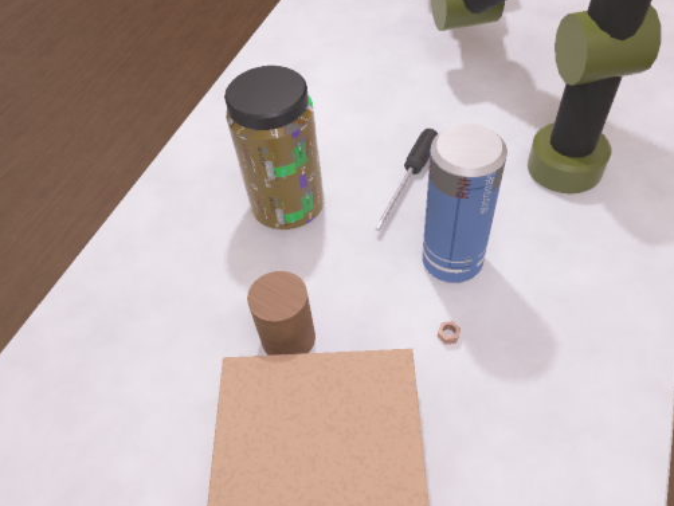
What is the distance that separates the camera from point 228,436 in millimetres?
402

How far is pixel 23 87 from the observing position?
233.2 centimetres

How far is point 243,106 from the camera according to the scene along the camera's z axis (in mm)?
464

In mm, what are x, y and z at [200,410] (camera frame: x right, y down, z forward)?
(-105, 121, 455)

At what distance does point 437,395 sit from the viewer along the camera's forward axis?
1.474ft

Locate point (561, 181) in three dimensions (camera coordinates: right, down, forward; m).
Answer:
(0.206, -0.065, 0.551)

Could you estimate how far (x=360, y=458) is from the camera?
387mm

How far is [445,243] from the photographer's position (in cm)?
47.0

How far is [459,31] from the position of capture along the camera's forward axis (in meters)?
0.739

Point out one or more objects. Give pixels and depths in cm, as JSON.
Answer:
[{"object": "can", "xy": [461, 200], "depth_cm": 42.7}, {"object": "jar", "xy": [275, 145], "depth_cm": 47.5}, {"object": "screwdriver", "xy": [411, 167], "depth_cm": 58.4}]

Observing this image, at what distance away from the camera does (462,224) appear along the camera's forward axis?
0.447 metres
